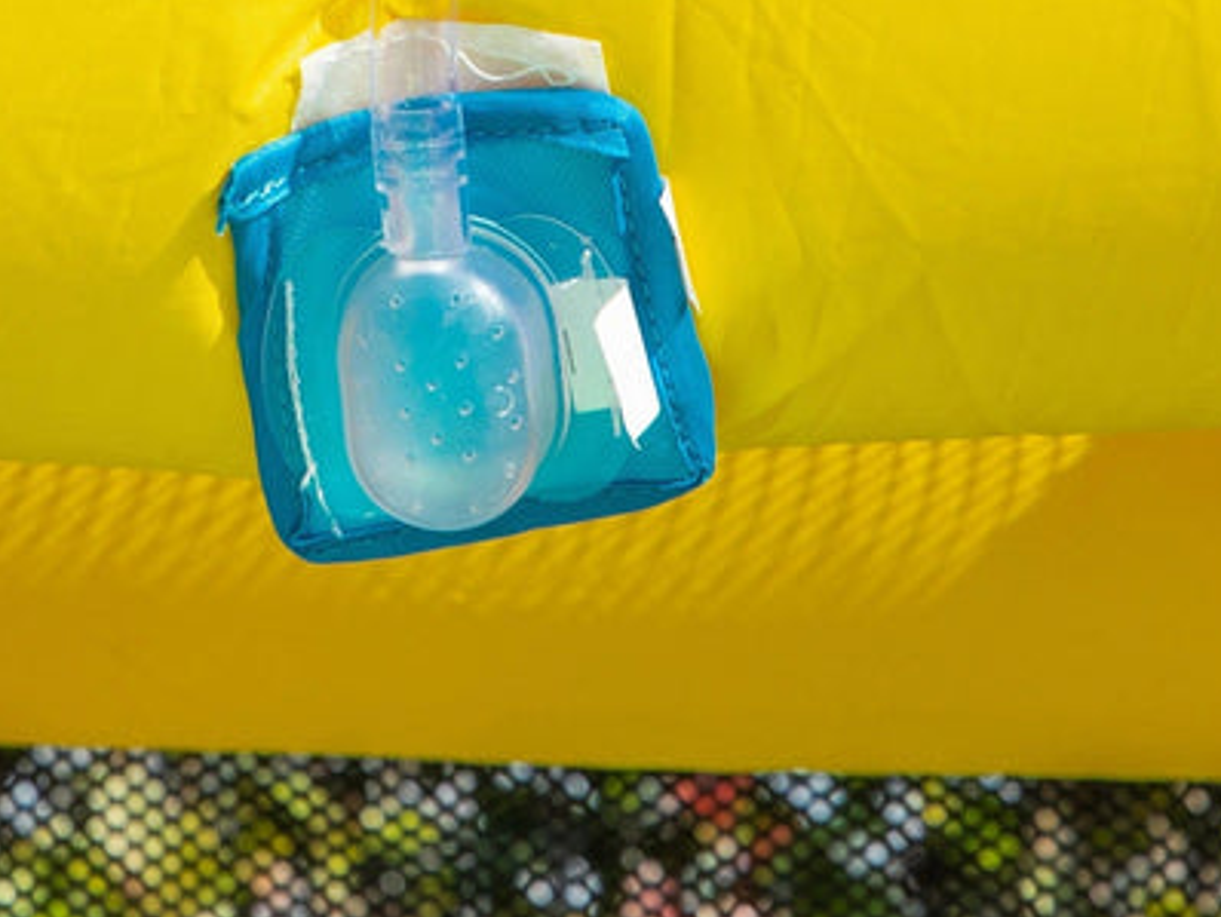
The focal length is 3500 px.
Tell me by how much the point at [875, 676] is farther from the camera than the point at [658, 130]. (Unit: inches) Digits only. 5.9
Out of the blue plastic pouch at [575, 262] and the point at [691, 654], which one is the farther away? point at [691, 654]
How far is the point at [1145, 722] to the blue plastic pouch at [575, 262], in inches? Digits only. 9.9
Between the point at [691, 654] and the point at [658, 130], how far is it, in inches? Digits only. 7.8
distance camera the point at [1145, 722]
(Unit: inches) Digits only. 35.4
